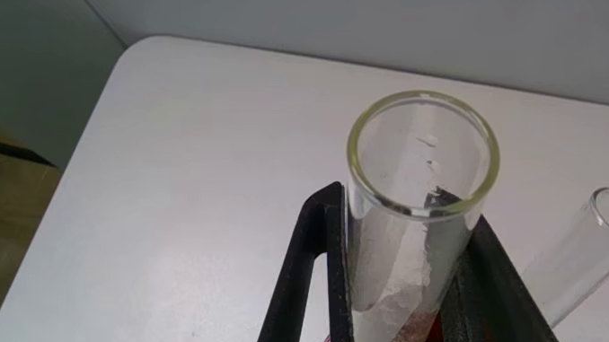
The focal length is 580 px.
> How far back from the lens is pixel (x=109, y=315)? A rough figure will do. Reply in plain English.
I'd say 335 mm.
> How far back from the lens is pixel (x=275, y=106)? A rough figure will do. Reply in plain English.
I'd say 371 mm.
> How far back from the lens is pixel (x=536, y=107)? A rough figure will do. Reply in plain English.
I'd say 328 mm.
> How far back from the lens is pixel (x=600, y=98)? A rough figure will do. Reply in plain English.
I'd say 314 mm.
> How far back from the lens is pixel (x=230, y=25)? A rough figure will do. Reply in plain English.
I'd say 377 mm.
